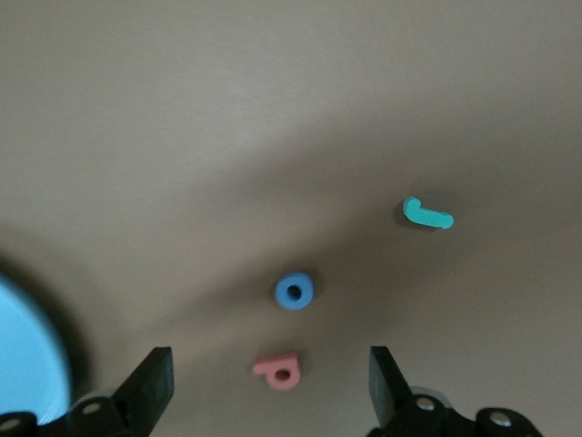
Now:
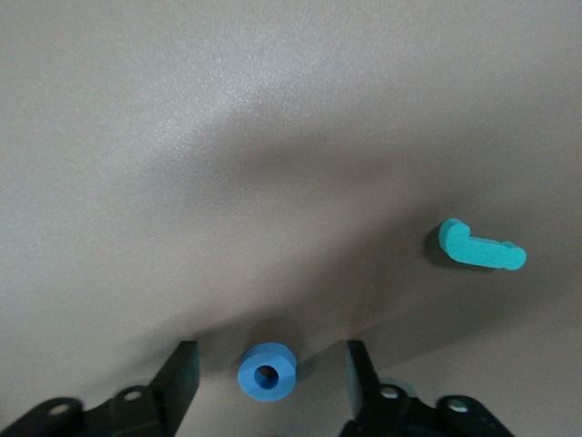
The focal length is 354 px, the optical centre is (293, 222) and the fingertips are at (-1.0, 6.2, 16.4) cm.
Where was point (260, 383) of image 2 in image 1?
[289, 298]
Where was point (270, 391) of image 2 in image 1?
[296, 303]
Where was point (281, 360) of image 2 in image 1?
[303, 281]
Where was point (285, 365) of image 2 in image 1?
[305, 284]
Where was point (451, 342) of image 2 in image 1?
[412, 275]
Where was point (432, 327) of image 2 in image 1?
[399, 265]
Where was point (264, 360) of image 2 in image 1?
[292, 282]
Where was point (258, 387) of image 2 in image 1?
[288, 300]
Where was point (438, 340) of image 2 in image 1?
[404, 273]
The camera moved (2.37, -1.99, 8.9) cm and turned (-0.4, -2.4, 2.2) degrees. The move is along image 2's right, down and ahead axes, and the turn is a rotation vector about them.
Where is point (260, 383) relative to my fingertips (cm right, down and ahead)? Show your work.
Match in image 1: (289, 298)
Lens distortion: small
Without the rotation = (289, 298) rotated by (0.4, 2.4, -2.2) degrees = (307, 295)
Parallax in y = 295 − 383 = -88 px
Pixels from centre = 295 − 222 = 73 px
Depth = (focal length × move down − pixels from centre × move ahead) ÷ parallax = (354 × (-1.99) − 73 × 8.9) ÷ (-88) = (-704.46 − 649.7) ÷ (-88) = -1354.16 ÷ (-88) = 15.4 cm
Right of the camera = (x − centre x) × depth ÷ focal length = (260 − 293) × 15.4 ÷ 354 = -1.4 cm
Down from the camera = (y − centre y) × depth ÷ focal length = (383 − 222) × 15.4 ÷ 354 = 7.0 cm
From the fingertips = (right, down, depth) − fingertips = (-1.4, 7.0, 15.4) − (-1.0, 6.2, 16.4) = (-0.4, 0.8, -1.0) cm
Would closing now pinch that exact spot? yes
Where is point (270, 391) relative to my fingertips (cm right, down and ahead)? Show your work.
Match in image 1: (296, 303)
Lens distortion: small
Without the rotation = (296, 303) rotated by (0.4, 2.4, -2.2) degrees = (314, 300)
Parallax in y = 300 − 391 = -91 px
Pixels from centre = 300 − 222 = 78 px
Depth = (focal length × move down − pixels from centre × move ahead) ÷ parallax = (354 × (-1.99) − 78 × 8.9) ÷ (-91) = (-704.46 − 694.2) ÷ (-91) = -1398.66 ÷ (-91) = 15.4 cm
Right of the camera = (x − centre x) × depth ÷ focal length = (270 − 293) × 15.4 ÷ 354 = -1.0 cm
Down from the camera = (y − centre y) × depth ÷ focal length = (391 − 222) × 15.4 ÷ 354 = 7.4 cm
From the fingertips = (right, down, depth) − fingertips = (-1.0, 7.4, 15.4) − (-1.0, 6.2, 16.4) = (0.0, 1.2, -1.0) cm
Would closing now pinch that exact spot? maybe
